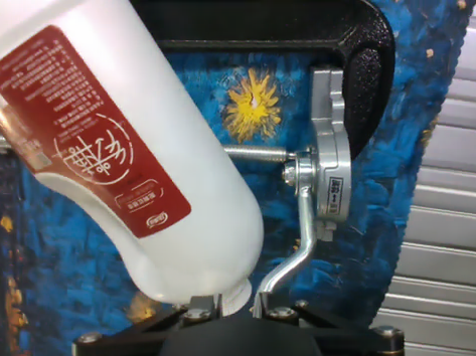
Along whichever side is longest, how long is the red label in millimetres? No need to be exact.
131 mm
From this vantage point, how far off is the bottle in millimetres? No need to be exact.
246 mm
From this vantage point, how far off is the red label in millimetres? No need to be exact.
261 mm
